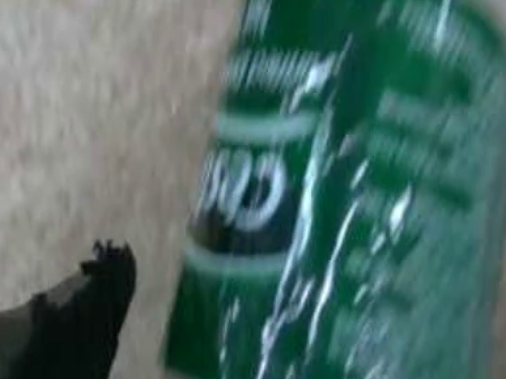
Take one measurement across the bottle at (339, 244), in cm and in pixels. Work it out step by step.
True size ~ 5.0 cm
Edge pixels: (191, 224), (499, 267)
Size in pixels = sqrt((499 - 191)**2 + (267 - 224)**2) = 311 px
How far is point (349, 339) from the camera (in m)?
0.089
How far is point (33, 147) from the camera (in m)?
0.157
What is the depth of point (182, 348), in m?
0.099
